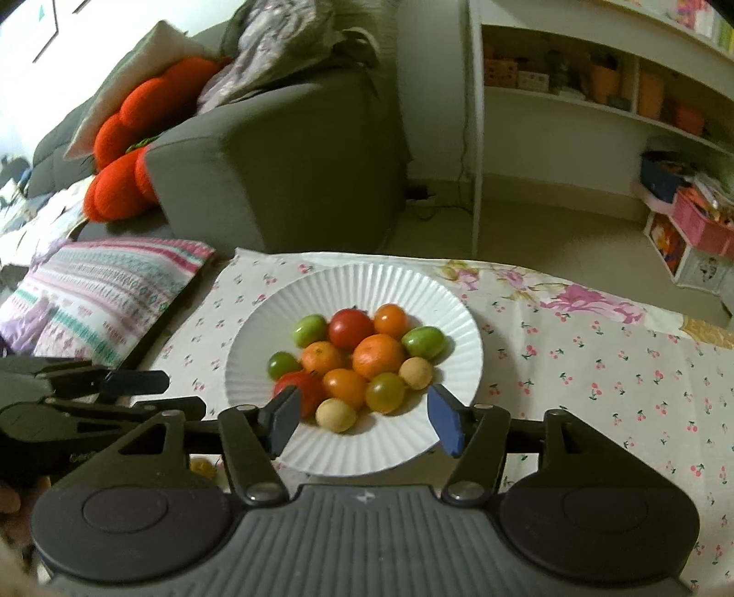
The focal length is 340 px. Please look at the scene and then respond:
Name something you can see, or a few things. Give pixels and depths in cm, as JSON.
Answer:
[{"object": "beige fruit", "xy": [335, 415], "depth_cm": 23.2}, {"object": "grey sofa", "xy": [284, 173], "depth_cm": 43.0}, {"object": "white ribbed plate", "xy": [357, 279], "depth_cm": 33.8}]

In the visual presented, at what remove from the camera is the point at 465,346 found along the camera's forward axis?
0.262m

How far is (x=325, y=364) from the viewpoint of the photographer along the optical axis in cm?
27.1

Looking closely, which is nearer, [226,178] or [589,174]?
[226,178]

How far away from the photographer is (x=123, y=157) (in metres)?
0.467

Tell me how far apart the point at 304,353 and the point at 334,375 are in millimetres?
39

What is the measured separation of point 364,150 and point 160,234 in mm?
440

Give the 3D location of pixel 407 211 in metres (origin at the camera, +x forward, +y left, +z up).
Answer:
(1.118, -0.145, 0.343)

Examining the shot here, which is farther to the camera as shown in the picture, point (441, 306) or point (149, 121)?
point (149, 121)

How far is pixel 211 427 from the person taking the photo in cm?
8.4

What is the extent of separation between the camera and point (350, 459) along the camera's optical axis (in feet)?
0.696

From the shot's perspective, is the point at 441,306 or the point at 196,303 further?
the point at 196,303

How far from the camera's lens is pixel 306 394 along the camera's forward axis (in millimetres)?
240

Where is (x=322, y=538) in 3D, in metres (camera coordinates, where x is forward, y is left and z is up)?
(0.045, 0.007, -0.035)

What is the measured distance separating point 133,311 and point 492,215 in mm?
1069

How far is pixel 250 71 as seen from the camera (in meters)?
0.464

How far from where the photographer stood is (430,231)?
40.71 inches

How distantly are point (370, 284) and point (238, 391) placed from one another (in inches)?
6.29
